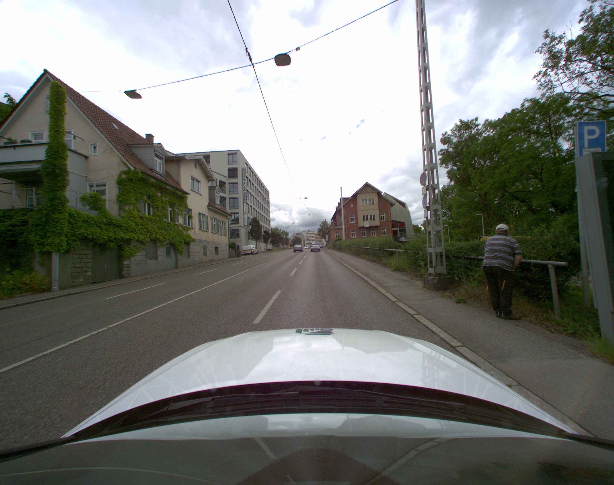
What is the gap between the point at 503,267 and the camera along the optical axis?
13.3ft

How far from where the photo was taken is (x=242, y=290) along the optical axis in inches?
301

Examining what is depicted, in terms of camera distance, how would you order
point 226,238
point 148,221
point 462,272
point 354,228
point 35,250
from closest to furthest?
point 462,272 < point 35,250 < point 148,221 < point 226,238 < point 354,228

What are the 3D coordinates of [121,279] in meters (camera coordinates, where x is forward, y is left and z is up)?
(13.70, 11.33, -2.24)

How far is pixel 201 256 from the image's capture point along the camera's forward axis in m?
23.9

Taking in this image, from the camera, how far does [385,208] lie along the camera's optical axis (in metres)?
50.7

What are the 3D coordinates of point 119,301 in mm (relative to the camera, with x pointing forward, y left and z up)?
(7192, 5988, -1867)

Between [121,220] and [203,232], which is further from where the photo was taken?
[203,232]

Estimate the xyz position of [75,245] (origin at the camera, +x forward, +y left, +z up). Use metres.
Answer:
(10.99, 11.30, -0.21)

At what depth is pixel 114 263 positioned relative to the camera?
13715 millimetres

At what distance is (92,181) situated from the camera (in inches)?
581

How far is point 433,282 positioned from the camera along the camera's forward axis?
6.26 metres

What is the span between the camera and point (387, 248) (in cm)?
1274

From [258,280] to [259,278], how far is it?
2.30ft

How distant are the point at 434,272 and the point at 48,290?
49.4ft

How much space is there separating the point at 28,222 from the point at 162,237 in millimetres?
7989

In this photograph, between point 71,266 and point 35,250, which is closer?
point 35,250

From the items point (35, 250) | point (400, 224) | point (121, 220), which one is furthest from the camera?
point (400, 224)

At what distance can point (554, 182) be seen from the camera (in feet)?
57.2

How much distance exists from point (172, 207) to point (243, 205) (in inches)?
1342

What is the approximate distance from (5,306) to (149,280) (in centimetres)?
521

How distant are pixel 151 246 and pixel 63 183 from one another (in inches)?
282

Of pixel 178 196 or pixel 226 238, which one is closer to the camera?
pixel 178 196
